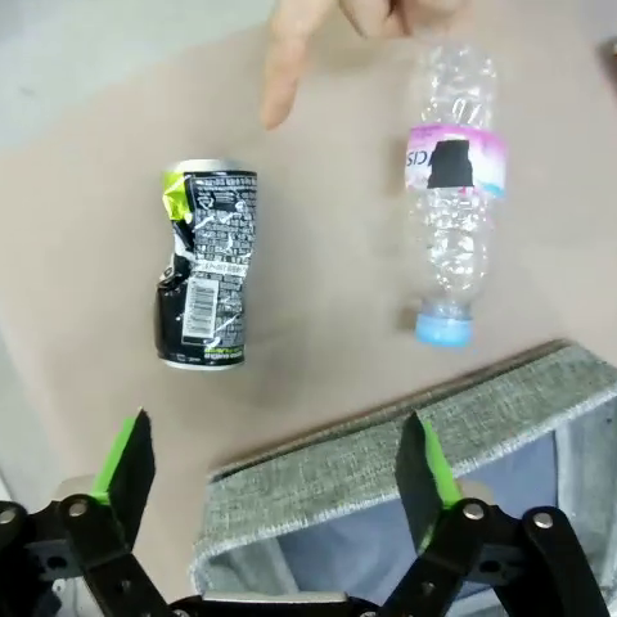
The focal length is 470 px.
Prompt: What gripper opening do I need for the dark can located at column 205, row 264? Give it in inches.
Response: 1.6 in

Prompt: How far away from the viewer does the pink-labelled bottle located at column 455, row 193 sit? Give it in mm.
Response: 214 mm

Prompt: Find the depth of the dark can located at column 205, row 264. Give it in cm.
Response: 23.8 cm

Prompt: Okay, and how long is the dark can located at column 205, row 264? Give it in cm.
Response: 10.8 cm

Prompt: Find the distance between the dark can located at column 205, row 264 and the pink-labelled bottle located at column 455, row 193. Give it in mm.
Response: 133 mm

